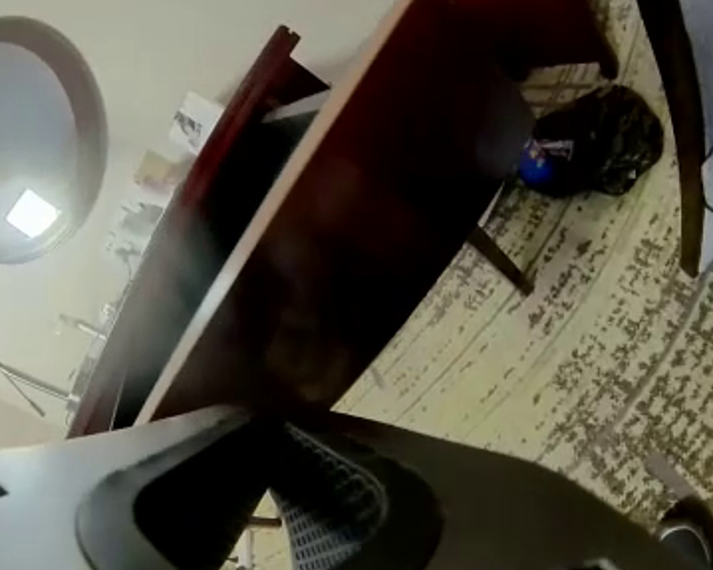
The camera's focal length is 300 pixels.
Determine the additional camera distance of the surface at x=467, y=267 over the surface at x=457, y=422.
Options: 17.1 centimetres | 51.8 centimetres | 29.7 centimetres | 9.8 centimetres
17.1 centimetres
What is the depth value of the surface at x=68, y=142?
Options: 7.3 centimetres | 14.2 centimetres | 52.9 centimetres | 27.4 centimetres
52.9 centimetres
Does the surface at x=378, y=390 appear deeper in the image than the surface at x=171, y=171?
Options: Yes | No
Yes
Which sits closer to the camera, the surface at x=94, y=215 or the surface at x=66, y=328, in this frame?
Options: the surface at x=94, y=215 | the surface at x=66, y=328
the surface at x=94, y=215
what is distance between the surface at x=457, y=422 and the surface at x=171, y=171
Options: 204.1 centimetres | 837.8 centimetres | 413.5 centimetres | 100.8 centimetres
100.8 centimetres
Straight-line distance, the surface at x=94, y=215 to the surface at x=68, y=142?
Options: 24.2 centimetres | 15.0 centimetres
24.2 centimetres
